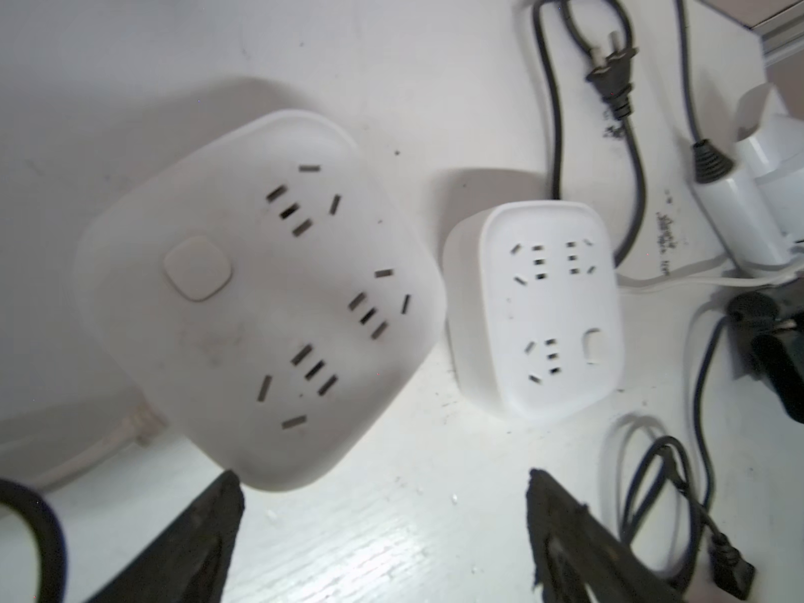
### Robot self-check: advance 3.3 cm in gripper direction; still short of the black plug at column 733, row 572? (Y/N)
Y

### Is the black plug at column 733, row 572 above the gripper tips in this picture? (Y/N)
N

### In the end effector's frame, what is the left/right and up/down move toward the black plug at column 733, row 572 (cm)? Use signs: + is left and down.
(-26.2, 19.8)

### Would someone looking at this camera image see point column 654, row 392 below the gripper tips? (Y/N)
N

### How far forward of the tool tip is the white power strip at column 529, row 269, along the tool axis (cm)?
8.1

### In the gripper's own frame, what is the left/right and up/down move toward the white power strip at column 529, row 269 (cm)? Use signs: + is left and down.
(-6.8, -2.8)

